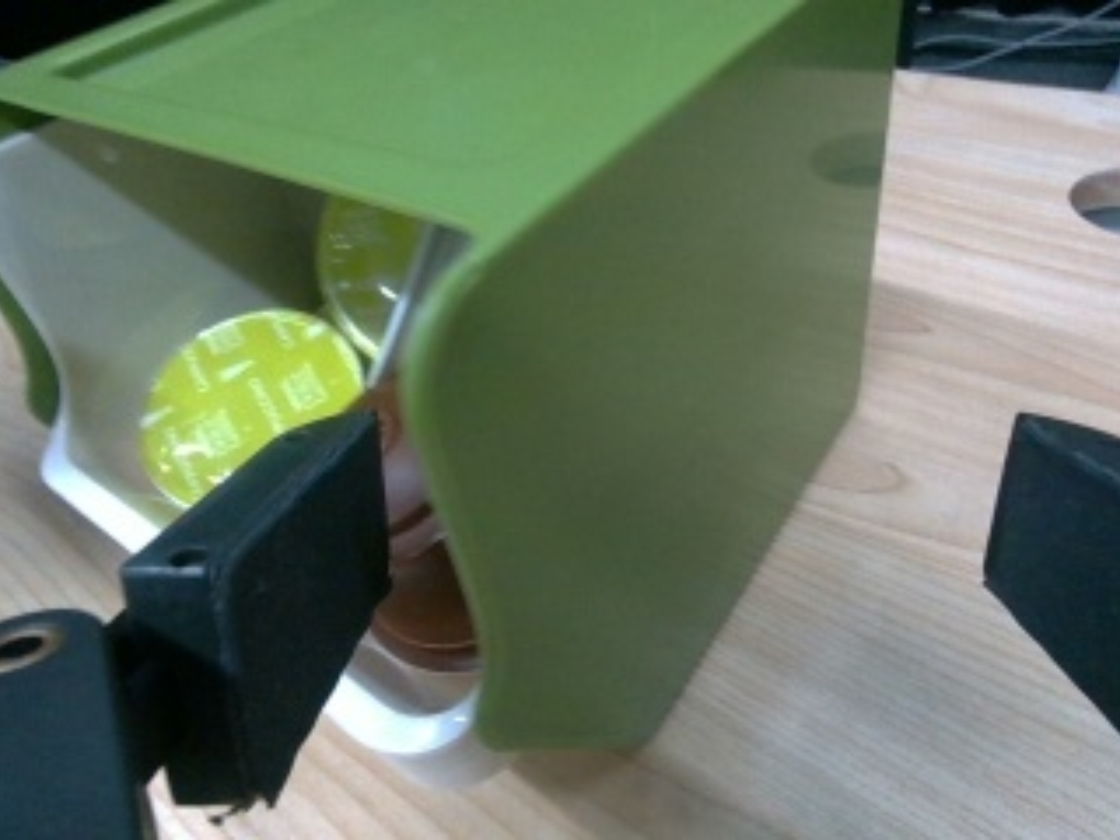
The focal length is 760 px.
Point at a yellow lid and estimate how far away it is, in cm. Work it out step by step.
Location: (264, 376)
Endpoints: (140, 453), (335, 330)
Apparent span = √((335 − 140)² + (453 − 330)²) = 231 px
True span ≈ 5.2 cm
Depth = focal length × true span / apparent span = 760 × 5.2 / 231 = 17.1 cm
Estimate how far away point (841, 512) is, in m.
0.20
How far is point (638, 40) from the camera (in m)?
0.11
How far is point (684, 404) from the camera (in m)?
0.12
